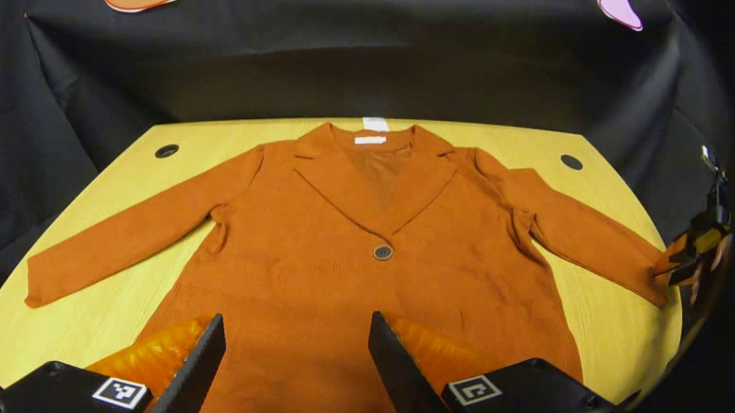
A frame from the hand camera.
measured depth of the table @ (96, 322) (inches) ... 9
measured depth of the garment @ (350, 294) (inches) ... 12
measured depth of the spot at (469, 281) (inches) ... 12
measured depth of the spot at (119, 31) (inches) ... 14
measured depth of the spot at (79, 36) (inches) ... 12
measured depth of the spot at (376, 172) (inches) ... 18
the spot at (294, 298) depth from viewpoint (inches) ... 11
